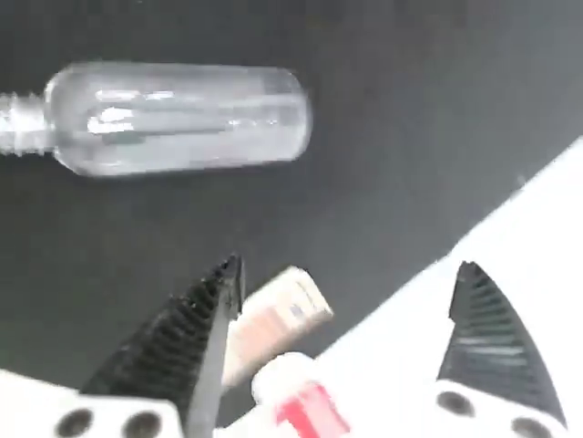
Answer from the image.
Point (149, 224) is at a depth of 0.211 metres.
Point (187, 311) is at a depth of 0.105 metres.
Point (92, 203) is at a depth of 0.187 metres.
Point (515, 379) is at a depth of 0.082 metres.
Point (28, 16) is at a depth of 0.135 metres.
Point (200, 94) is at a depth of 0.174 metres.
